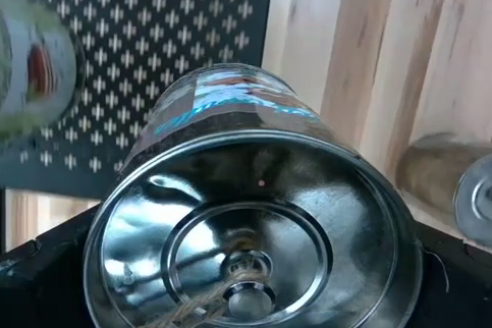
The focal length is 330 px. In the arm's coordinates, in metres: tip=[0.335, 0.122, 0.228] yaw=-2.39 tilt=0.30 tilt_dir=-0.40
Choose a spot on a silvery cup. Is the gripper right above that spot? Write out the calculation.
Silvery cup: at (252, 207)
Spot straight below the gripper: (238, 222)
Gap right in the image ≈ 0.005 m
Gap up in the image ≈ 0.012 m
Image right, in the arm's axes = (cos(yaw), sin(yaw)) = (cos(-2.39), sin(-2.39)) = (-0.731, -0.683)
Image up, in the arm's axes = (-sin(yaw), cos(yaw)) = (0.683, -0.731)
Move = gap right * image right + gap up * image up = 0.005 * (-0.731, -0.683) + 0.012 * (0.683, -0.731) = (0.005, -0.012) m
Goal = tip + move = (0.335, 0.122) + (0.005, -0.012) = (0.340, 0.110) m
Distance to move = sqrt(0.005^2 + (-0.012)^2) = 0.013 m
Lined up (within 0.02 m)? 0.013 < 0.02, so yes
